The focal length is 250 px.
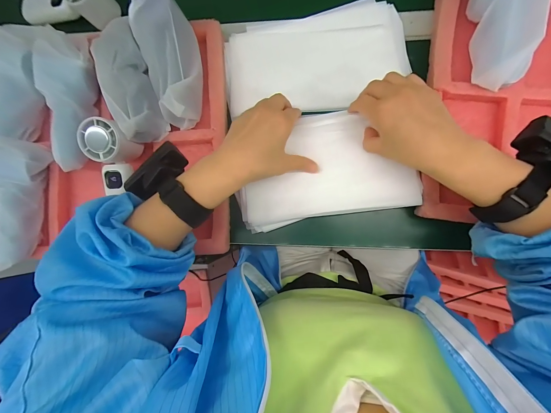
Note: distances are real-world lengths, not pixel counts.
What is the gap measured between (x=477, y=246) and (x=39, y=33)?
59.4 cm

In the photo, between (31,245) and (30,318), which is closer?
(30,318)

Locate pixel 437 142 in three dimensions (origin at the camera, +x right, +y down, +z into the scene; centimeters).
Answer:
(15.9, -6.3, 24.3)

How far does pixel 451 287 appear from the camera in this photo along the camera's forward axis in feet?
2.51

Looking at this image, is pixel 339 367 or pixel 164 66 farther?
pixel 164 66

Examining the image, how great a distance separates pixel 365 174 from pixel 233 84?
0.775ft

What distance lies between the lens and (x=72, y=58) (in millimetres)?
327

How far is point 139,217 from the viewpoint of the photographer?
26.0cm

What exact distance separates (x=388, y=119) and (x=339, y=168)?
91mm

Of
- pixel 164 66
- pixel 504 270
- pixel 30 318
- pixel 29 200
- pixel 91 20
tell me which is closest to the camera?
pixel 30 318

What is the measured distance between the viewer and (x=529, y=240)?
0.735 ft

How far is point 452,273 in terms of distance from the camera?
775 mm

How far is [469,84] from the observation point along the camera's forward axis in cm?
30.8

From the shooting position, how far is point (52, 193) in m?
0.37

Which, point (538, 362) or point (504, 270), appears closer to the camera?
point (538, 362)

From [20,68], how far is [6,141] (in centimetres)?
10.4

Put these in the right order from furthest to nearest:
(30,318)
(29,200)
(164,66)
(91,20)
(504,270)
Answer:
(91,20), (29,200), (164,66), (504,270), (30,318)

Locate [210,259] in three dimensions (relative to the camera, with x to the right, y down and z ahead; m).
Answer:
(-0.212, 0.172, 0.809)

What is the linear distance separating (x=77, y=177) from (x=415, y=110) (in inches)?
18.35

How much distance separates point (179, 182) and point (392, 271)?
1.348ft

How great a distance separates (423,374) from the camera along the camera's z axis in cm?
20.0

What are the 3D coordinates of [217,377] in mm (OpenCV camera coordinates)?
(-45, 135, 195)

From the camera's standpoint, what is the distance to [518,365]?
223 millimetres
